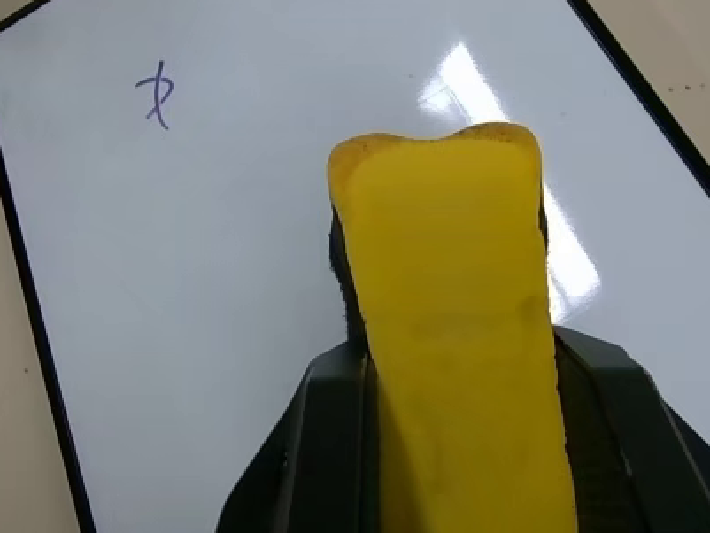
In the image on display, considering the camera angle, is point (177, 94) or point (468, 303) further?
point (177, 94)

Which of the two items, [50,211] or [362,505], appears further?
[50,211]

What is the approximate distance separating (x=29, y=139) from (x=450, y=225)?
0.214m

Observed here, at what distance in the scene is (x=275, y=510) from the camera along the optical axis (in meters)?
0.066

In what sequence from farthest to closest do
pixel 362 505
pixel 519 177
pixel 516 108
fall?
pixel 516 108, pixel 519 177, pixel 362 505

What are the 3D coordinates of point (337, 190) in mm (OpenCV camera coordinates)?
(-2, -10, 93)

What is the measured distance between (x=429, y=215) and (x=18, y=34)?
9.50 inches

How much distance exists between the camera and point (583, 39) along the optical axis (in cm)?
20.1

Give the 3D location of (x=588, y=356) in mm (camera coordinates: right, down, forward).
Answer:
(27, 11, 80)

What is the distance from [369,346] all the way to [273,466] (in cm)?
2.3

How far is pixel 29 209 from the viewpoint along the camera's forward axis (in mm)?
246

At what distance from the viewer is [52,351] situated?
0.228 meters

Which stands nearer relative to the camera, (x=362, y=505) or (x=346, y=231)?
(x=362, y=505)

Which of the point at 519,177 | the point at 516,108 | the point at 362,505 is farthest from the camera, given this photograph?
the point at 516,108

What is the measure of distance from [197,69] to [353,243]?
171 millimetres

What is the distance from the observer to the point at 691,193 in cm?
18.2

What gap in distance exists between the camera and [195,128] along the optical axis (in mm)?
232

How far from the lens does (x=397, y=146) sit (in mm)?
93

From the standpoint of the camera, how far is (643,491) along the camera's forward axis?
0.063 meters

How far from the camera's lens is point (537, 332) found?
0.082m

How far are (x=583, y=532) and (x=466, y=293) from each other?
30 mm

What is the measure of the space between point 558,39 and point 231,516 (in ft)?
0.582

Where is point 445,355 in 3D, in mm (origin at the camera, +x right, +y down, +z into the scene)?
(11, 10, 82)
